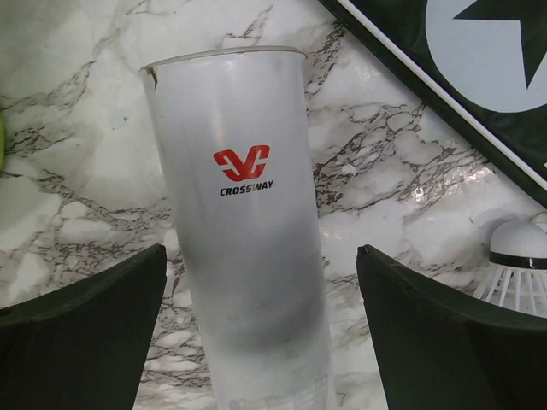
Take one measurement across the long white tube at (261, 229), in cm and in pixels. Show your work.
Real span ≈ 6.1 cm
Edge pixels: (177, 237), (318, 225)
Span in the image = √((318 - 177)² + (237 - 225)²) = 142 px
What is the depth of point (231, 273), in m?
0.134
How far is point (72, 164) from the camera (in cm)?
19.1
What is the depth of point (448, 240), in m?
0.192
